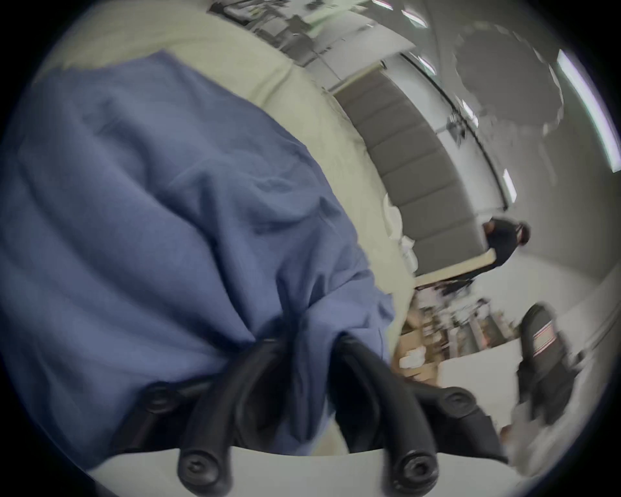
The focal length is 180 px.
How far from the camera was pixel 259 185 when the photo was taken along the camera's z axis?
12.0cm

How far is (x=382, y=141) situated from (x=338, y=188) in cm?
70.1

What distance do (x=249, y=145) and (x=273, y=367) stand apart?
15.5cm

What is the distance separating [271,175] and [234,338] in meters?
0.12

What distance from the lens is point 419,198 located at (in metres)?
0.69

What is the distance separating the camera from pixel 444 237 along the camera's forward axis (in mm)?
637

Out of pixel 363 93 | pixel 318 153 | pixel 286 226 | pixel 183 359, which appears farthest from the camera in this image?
pixel 363 93

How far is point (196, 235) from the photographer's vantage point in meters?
0.08

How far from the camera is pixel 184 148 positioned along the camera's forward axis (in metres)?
0.08

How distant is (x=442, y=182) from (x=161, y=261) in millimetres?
884

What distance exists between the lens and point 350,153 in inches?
17.62

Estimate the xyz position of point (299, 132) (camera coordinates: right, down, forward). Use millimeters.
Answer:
(-16, -170, 231)

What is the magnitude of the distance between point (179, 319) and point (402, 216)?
0.83m

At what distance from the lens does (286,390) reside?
75mm

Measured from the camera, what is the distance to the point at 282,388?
0.07m

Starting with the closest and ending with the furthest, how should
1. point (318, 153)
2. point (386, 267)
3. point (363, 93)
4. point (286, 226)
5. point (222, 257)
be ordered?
point (222, 257), point (286, 226), point (318, 153), point (386, 267), point (363, 93)

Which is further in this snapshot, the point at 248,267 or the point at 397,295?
the point at 397,295

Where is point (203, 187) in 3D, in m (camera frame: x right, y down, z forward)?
(-0.056, -0.032, 0.083)

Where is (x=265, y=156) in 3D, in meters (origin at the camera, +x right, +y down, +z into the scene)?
(-0.039, -0.079, 0.141)

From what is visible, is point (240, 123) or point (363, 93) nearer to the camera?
point (240, 123)

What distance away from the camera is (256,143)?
0.14m

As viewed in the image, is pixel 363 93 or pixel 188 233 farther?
pixel 363 93

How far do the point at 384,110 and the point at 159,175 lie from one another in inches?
40.26
